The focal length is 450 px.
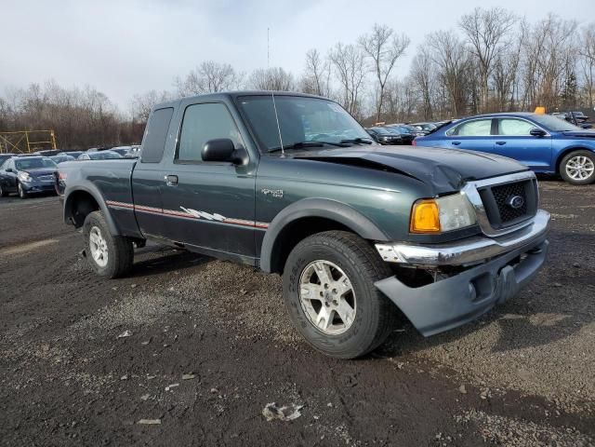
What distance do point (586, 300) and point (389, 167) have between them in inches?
89.9

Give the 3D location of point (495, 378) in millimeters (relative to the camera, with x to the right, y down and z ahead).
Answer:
(1227, 961, 2818)

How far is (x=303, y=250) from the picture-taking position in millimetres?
3168

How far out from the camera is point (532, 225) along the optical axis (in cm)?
331

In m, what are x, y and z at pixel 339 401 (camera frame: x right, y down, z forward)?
(0.25, 1.05, 2.69)

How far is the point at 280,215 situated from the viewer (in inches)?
130

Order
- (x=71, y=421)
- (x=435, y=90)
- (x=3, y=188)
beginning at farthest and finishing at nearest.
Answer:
(x=435, y=90), (x=3, y=188), (x=71, y=421)

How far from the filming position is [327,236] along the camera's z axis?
308 cm

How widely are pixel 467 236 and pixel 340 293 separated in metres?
0.90

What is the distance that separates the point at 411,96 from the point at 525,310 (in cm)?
8169

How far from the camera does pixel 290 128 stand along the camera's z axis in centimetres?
387

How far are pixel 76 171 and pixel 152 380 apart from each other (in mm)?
3460

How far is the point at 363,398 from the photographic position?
8.89ft

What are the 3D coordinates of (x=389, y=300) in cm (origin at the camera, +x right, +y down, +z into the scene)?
(57, 48, 283)

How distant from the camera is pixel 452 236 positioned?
9.00 feet

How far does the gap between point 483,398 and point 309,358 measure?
1165 millimetres

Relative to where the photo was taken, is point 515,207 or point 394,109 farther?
point 394,109

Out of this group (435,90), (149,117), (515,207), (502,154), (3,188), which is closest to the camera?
(515,207)

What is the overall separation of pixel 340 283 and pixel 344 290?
0.17 feet

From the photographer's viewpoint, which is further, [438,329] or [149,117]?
[149,117]

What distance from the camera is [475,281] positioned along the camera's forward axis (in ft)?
8.97

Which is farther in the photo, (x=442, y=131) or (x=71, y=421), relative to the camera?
(x=442, y=131)

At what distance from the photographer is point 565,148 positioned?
9.81 m
